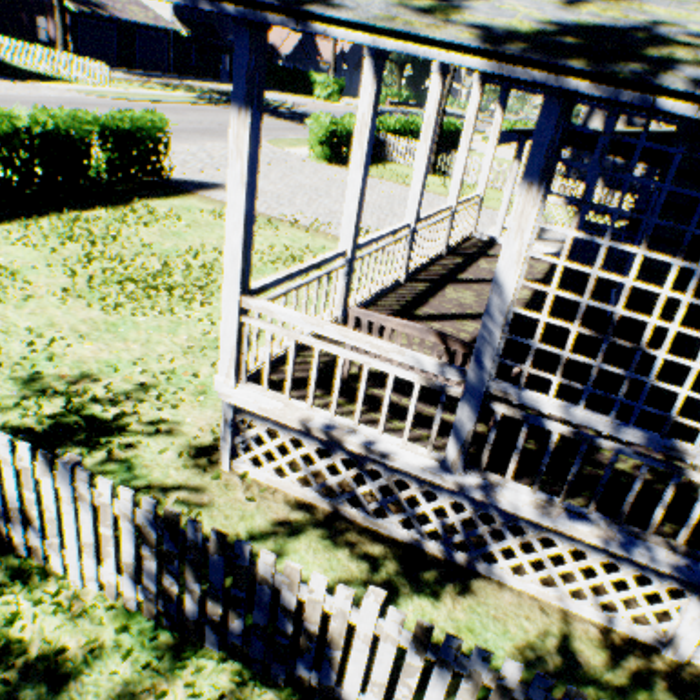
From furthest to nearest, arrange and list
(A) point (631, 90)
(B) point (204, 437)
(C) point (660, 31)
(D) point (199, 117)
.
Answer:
(D) point (199, 117), (B) point (204, 437), (C) point (660, 31), (A) point (631, 90)

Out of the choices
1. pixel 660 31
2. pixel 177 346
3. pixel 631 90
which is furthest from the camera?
pixel 177 346

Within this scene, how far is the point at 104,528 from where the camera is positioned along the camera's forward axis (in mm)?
4569

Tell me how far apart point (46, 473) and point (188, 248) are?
30.7ft

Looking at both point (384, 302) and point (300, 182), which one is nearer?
point (384, 302)

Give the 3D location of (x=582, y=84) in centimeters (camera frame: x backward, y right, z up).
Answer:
(-346, 141, 158)

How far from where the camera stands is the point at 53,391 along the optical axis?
24.9 feet

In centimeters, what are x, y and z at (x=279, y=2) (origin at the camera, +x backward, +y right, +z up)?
(-408, -44, 228)

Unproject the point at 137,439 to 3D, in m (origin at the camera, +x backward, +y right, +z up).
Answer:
(-6.98, -2.41, -1.06)

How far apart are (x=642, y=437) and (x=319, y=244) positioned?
11.7 metres

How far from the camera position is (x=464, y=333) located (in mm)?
8740

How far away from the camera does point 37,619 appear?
474cm

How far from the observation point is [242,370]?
20.2ft

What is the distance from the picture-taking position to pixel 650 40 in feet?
12.2

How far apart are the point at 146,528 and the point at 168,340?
5.29m

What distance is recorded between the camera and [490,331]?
4.75 metres

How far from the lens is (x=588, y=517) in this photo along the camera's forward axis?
495 centimetres

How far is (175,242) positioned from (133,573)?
32.9 feet

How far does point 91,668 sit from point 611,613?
14.7ft

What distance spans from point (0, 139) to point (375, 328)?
12034 millimetres

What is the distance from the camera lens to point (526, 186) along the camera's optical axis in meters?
4.27

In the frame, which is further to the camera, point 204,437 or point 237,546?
point 204,437

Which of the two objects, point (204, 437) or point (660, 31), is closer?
point (660, 31)
